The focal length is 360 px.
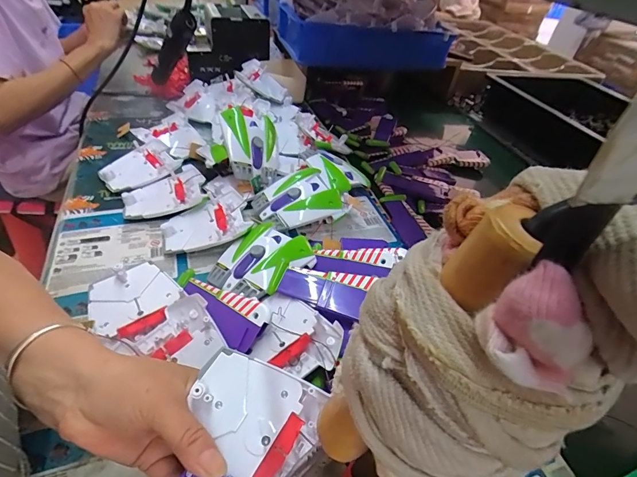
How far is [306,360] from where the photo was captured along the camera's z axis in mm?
331

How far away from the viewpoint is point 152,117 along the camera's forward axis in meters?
0.69

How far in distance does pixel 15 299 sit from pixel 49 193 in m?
0.71

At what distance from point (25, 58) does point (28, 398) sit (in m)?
0.72

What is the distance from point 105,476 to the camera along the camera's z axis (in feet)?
0.90

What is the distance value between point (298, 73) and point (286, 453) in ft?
2.38

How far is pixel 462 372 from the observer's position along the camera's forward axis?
0.07m

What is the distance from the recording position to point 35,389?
23.6cm

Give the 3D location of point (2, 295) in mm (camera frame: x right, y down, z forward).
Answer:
(-240, 43, 274)

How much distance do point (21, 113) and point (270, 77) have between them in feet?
1.48

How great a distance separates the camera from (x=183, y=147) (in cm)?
59.4

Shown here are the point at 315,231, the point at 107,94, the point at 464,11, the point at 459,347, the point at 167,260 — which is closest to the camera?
the point at 459,347

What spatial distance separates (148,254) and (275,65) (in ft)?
2.03

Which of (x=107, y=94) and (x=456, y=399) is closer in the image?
(x=456, y=399)

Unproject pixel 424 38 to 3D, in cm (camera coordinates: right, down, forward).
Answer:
(21.3, -40.4, 72.6)

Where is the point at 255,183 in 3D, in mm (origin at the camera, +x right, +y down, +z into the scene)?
(-89, -79, 512)

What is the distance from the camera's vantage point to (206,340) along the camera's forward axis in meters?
0.33

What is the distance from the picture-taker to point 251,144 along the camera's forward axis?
52.1 centimetres

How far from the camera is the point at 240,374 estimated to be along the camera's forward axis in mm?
259

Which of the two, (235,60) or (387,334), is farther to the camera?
(235,60)

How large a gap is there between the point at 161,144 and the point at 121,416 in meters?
0.46

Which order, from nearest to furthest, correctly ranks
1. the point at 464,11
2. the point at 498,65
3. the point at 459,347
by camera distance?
the point at 459,347
the point at 498,65
the point at 464,11
